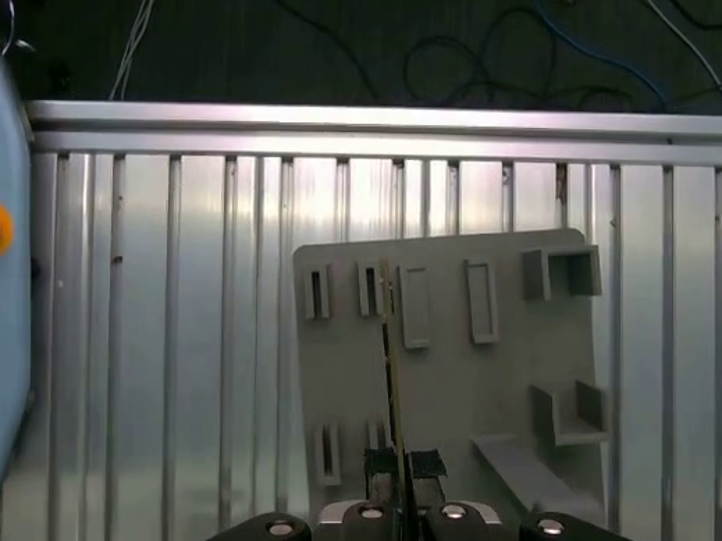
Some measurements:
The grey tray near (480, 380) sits 15.2 inches from the camera.
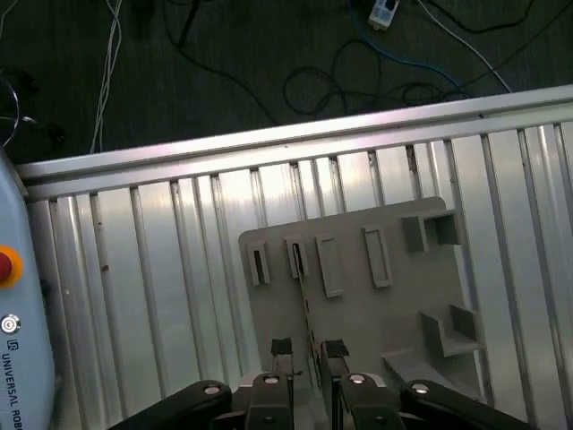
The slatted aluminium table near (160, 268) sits 13.7 inches from the camera.
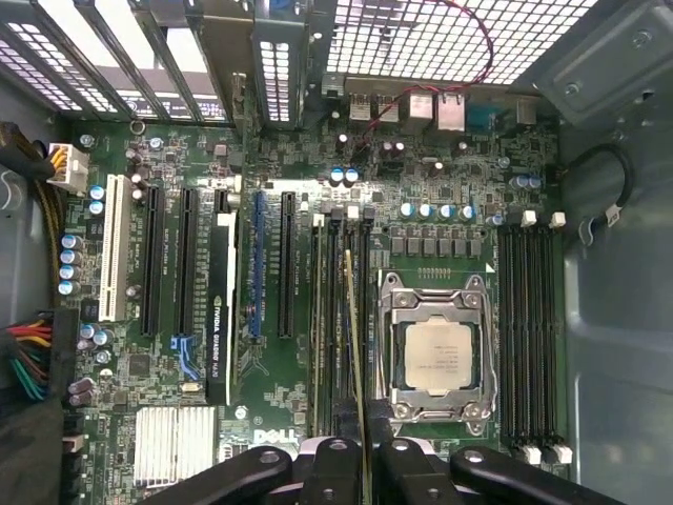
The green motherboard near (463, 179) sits 11.0 inches from the camera.
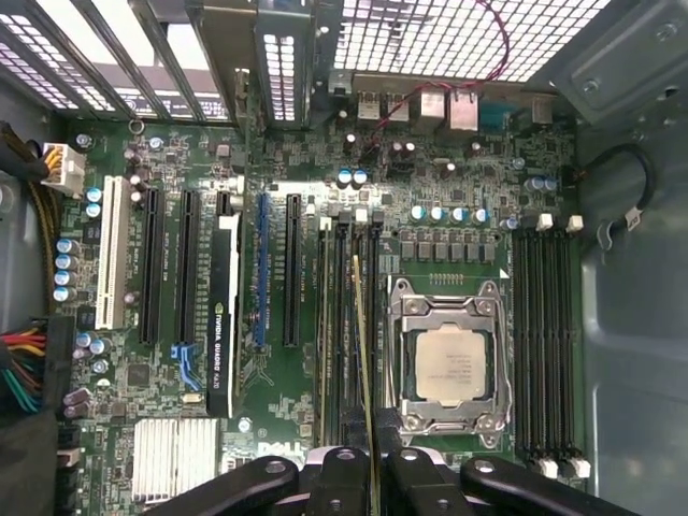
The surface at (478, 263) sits 10.6 inches from the camera.
